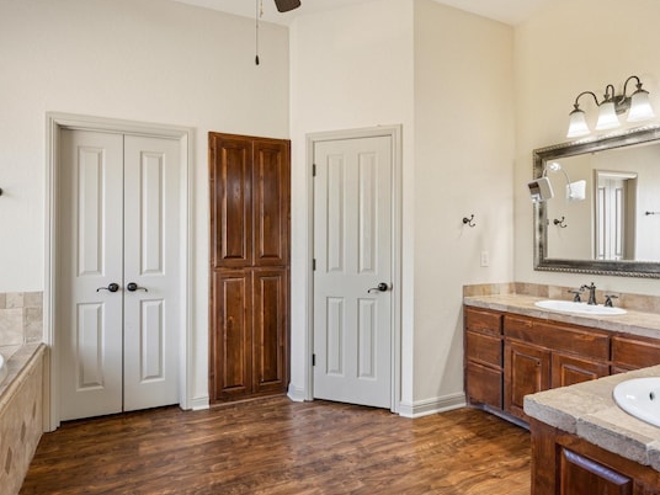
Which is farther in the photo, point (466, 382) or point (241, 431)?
point (466, 382)

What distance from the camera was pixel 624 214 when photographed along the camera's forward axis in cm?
287

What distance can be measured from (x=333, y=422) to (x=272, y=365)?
28.9 inches

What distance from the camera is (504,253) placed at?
3550 mm

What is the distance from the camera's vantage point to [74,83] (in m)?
2.80

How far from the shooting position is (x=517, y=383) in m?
2.89

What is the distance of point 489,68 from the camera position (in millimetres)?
3462

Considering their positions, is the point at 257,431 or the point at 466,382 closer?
the point at 257,431

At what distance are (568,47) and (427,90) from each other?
1.08 m

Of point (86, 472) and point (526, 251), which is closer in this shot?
point (86, 472)

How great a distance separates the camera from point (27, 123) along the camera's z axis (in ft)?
8.77

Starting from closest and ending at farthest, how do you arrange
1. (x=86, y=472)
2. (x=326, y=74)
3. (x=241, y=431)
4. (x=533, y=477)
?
(x=533, y=477) → (x=86, y=472) → (x=241, y=431) → (x=326, y=74)

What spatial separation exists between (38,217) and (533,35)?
3.92 metres

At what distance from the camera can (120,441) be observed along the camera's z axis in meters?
2.63

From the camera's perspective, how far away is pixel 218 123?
3.24 meters

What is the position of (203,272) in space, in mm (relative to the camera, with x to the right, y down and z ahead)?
(-966, 193, 3185)

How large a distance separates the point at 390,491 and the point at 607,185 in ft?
8.02

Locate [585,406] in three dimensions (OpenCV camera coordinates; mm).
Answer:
(653, 408, 1110)

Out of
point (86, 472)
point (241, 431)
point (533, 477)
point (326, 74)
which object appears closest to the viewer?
point (533, 477)

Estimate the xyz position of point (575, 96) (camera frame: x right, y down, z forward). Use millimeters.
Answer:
(1793, -1104, 3154)

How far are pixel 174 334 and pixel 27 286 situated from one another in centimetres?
102

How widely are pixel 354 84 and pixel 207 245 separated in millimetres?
1671

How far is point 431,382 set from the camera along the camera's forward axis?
320 cm
